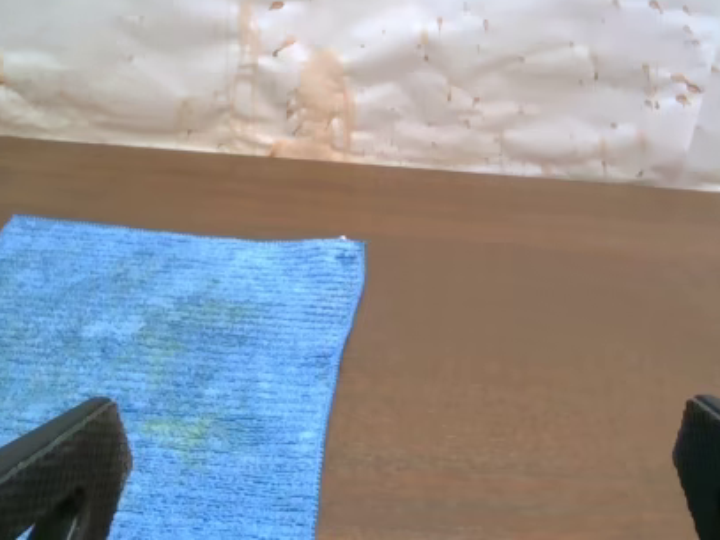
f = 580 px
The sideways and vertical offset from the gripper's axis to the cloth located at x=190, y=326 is 14.5 centimeters left and 15.3 centimeters down.
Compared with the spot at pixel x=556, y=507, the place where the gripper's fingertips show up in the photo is higher.
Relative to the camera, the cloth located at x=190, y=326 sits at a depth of 37.4 centimeters.
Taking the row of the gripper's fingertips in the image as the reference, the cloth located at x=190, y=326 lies above it.
